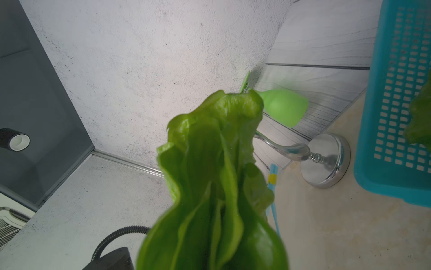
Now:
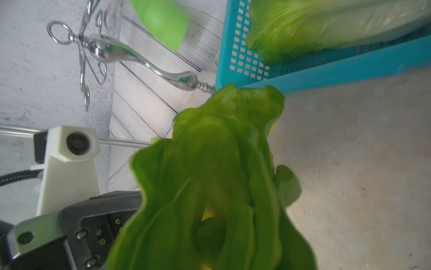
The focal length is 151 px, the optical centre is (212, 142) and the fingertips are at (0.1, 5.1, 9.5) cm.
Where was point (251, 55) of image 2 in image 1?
[405, 144]
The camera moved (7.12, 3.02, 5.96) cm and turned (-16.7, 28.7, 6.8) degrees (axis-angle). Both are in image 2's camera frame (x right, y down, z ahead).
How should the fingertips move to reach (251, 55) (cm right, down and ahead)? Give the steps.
Same point in image 1: (405, 144)
Lens distortion: small, but non-square pixels can throw off triangulation
Depth by eye ≈ 24.5 cm
Right of the camera ≈ 6.3 cm
Down from the camera ≈ -13.1 cm
Offset = (right, down, depth) − fingertips = (6.3, -13.1, 24.5) − (0.1, 5.1, 9.5) = (6.2, -18.2, 15.0) cm
Would the fingertips close on that exact spot? no
